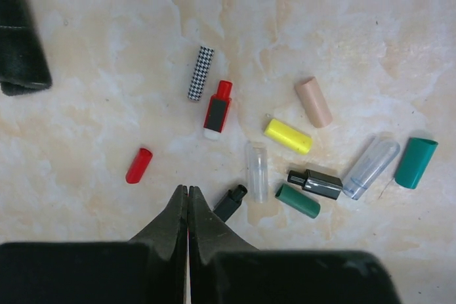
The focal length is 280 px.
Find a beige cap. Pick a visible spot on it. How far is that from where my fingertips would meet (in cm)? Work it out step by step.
Where the fingertips would meet: at (188, 194), depth ≈ 14.9 cm
Beige cap: at (306, 88), depth ≈ 17.0 cm
Ahead = object depth − fingertip depth = 17.0 − 14.9 = 2.1 cm
Right of the fingertips ≈ 7.1 cm
Down from the fingertips ≈ -6.1 cm
Total distance = √(ahead² + right² + down²) = √(2.1² + 7.1² + (-6.1)²) = 9.6 cm
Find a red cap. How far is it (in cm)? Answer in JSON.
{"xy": [144, 154], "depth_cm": 22.7}
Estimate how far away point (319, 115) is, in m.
0.174
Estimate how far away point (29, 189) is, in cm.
29.0
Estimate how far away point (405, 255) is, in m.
0.033
